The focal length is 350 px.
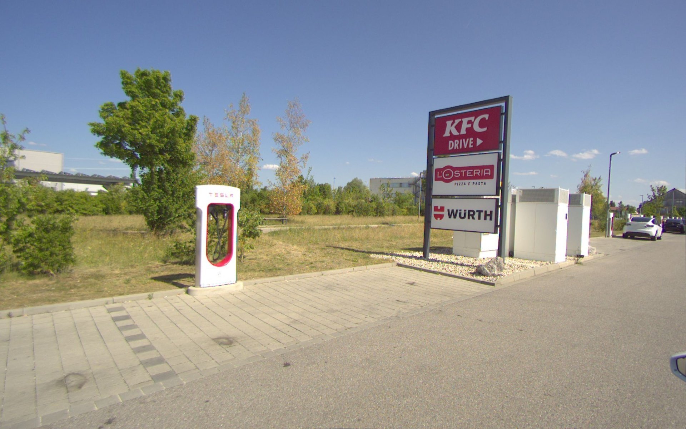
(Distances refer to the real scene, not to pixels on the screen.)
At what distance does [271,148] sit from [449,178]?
759 inches

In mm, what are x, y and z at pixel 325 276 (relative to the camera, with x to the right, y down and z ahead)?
(-446, 1269, 7809)

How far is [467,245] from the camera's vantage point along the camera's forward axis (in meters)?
11.4

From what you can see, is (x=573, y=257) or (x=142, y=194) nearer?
(x=142, y=194)

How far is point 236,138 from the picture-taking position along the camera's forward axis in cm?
2731

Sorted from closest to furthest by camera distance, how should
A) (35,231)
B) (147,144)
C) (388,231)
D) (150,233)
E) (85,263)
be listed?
(35,231) < (85,263) < (147,144) < (150,233) < (388,231)

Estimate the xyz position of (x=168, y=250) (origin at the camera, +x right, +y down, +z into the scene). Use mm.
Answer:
(-3958, 706, 7881)

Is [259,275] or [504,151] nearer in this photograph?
[259,275]

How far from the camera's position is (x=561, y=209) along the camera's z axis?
1135 cm

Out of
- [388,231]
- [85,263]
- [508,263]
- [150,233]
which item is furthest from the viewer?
[388,231]

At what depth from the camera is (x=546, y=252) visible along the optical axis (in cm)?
1104

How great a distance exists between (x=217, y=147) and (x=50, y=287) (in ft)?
56.2

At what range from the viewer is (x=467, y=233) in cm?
1144

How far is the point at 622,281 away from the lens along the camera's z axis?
27.3ft

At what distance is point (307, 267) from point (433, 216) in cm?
416

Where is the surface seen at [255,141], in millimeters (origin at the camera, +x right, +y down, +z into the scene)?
(-6980, -5648, 27258)

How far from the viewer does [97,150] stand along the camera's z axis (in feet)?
35.4

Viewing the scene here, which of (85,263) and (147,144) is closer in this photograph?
(85,263)

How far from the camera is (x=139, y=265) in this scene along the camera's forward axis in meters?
7.85

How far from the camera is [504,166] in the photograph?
9038 mm

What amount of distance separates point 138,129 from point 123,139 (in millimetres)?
673

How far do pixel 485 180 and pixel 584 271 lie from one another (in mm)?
3793

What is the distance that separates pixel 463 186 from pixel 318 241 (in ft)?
20.7
